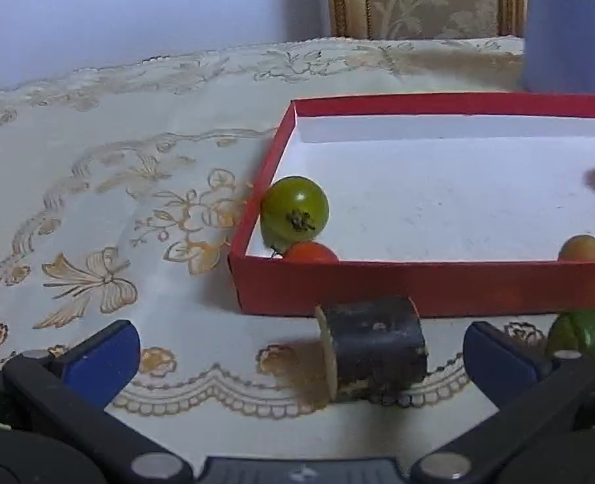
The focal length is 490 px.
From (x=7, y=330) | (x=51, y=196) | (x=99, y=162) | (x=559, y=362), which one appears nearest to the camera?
(x=559, y=362)

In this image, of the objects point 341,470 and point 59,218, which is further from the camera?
point 59,218

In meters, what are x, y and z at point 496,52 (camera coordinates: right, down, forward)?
(0.246, -0.230, 0.540)

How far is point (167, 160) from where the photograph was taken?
36.4 cm

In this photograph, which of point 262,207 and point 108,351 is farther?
point 262,207

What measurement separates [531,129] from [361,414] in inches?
10.21

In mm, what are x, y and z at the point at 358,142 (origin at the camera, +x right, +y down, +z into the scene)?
(44, -72, 351)

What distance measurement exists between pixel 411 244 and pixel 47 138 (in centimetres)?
38.5

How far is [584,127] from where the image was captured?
1.048 ft

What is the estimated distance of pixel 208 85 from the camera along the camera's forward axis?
1.692 ft

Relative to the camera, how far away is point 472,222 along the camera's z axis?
25.8 centimetres

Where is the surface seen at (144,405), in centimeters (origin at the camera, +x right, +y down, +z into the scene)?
(-6.1, 6.6, 18.3)

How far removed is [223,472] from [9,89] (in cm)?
80.1

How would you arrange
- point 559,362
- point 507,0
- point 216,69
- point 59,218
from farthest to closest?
point 507,0, point 216,69, point 59,218, point 559,362

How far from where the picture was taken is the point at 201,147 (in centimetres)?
38.1

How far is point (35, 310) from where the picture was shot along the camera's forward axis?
234mm

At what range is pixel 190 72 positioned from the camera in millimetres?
573

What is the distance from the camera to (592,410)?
0.078 meters

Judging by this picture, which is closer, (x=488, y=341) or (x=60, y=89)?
(x=488, y=341)

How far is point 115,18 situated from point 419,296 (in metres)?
0.896

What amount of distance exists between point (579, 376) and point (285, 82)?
0.458 m

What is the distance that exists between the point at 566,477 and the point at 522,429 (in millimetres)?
14

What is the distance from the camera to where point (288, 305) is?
21.3 cm
